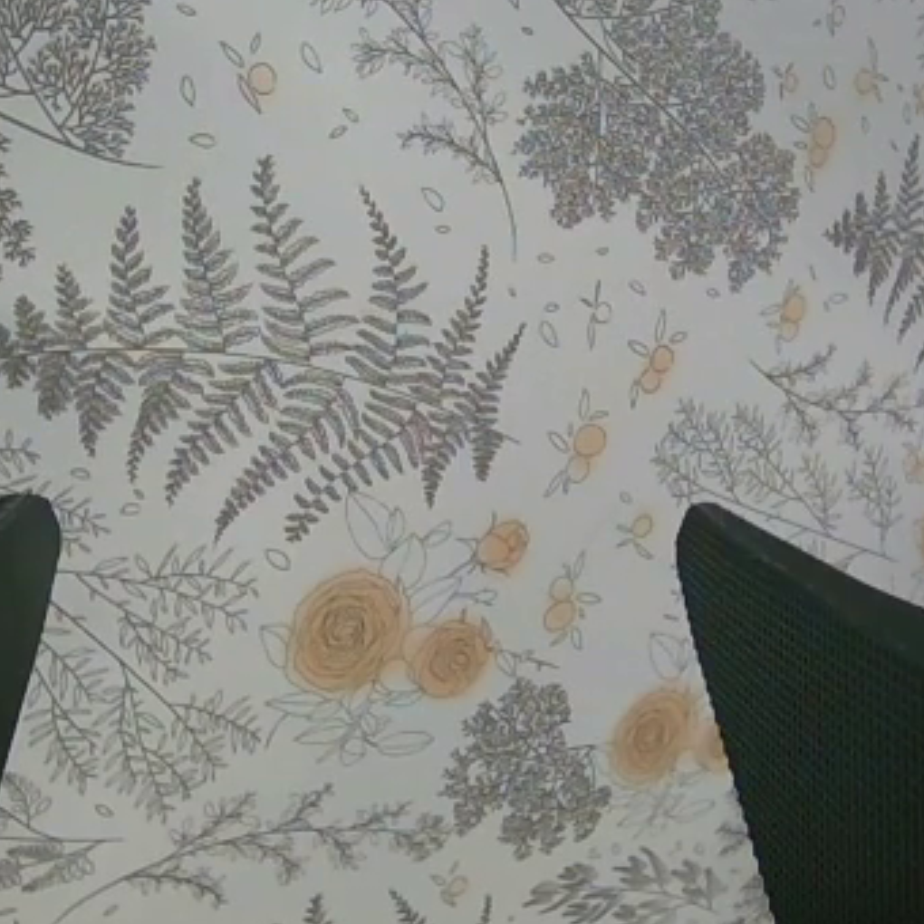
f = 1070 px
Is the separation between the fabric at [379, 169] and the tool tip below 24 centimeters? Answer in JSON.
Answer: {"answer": true}
